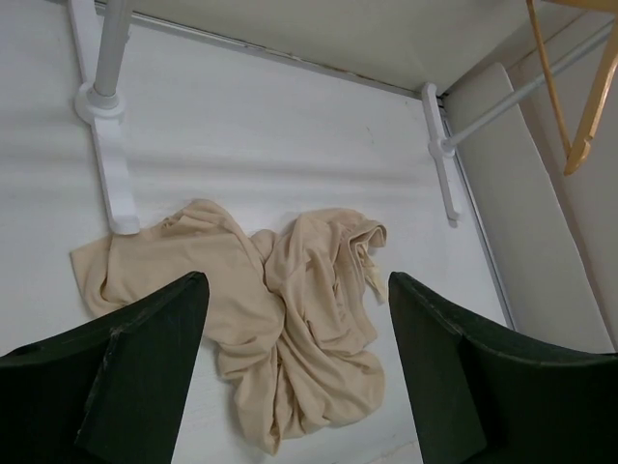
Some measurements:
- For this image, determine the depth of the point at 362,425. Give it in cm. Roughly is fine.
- 55 cm
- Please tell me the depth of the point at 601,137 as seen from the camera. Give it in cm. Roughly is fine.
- 79 cm
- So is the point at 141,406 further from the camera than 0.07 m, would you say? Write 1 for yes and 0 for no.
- 1
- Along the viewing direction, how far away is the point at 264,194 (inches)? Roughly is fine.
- 23 in
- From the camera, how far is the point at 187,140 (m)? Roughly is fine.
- 0.56 m
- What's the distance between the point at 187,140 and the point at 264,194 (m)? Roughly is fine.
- 0.14 m
